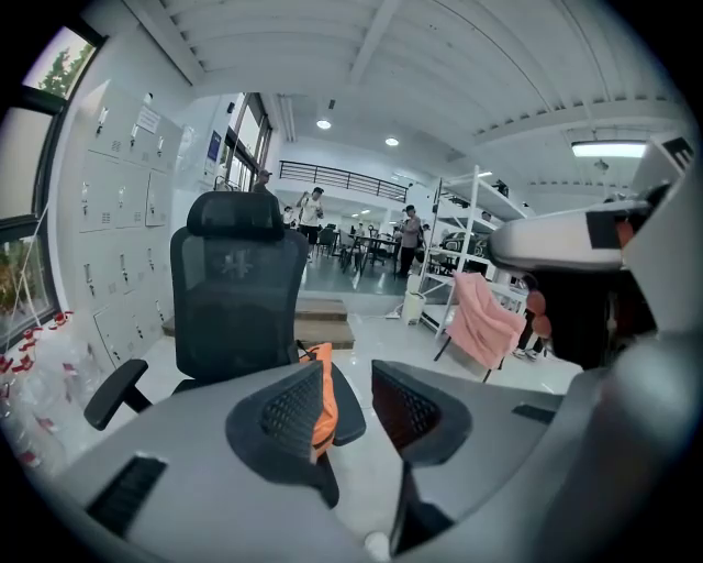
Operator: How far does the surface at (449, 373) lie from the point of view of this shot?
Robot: 126.6 cm.
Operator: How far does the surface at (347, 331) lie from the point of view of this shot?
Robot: 156.8 cm.
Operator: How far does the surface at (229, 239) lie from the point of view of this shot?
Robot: 49.5 cm.
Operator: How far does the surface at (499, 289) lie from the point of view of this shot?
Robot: 169.4 cm.
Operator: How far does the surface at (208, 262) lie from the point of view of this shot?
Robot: 46.4 cm.
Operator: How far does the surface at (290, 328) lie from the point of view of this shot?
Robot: 56.3 cm.
